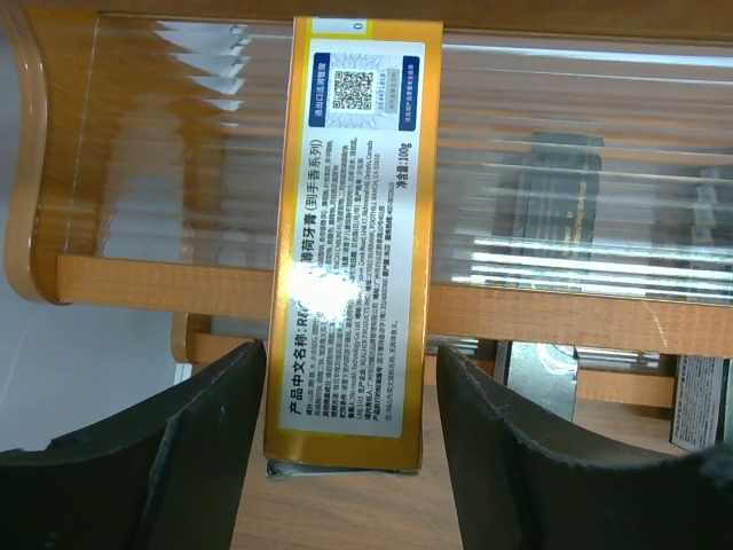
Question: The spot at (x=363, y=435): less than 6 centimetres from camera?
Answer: no

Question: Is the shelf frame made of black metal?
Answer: No, the shelf frame is orange-brown wood.

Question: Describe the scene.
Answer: Two dark gripper fingers are on either side of a carton with a white label, Chinese text and a QR code. Behind it is a wooden shelf with clear, ridged panels, and a few other boxes are visible around it. A pale surface shows at the left edge.

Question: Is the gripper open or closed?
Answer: Open, around the carton

